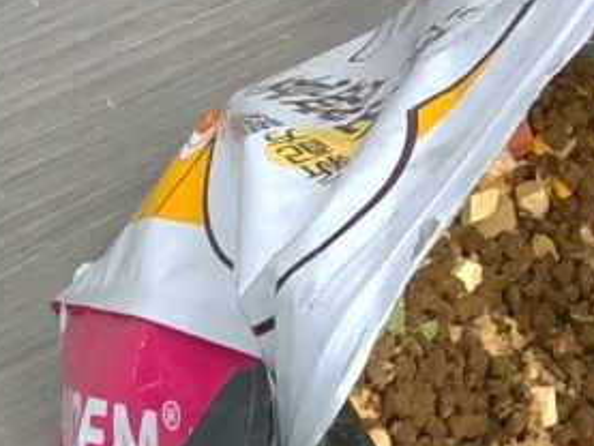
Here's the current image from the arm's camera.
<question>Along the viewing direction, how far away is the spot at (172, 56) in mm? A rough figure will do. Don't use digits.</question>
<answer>Four hundred nine millimetres.</answer>
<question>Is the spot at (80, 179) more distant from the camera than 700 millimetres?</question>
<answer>No.</answer>
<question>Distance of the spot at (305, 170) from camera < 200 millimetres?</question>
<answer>Yes.</answer>
